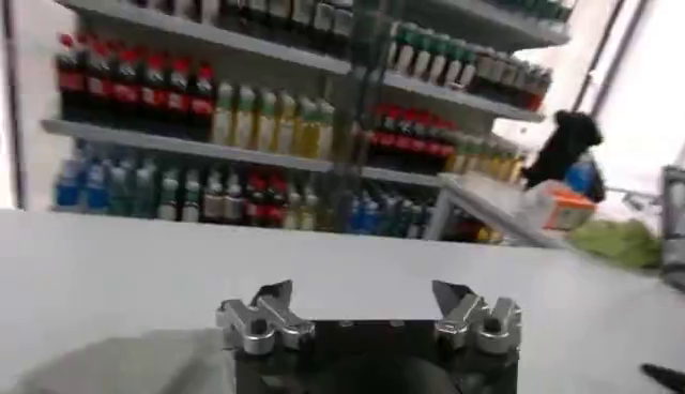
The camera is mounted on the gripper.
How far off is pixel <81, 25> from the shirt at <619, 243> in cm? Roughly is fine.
176 centimetres

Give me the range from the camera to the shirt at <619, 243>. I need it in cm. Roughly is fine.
83 centimetres

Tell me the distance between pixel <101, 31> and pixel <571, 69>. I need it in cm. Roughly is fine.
255 centimetres

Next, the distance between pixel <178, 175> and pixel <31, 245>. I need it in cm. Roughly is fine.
94 centimetres

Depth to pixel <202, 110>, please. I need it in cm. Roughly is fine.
115 centimetres

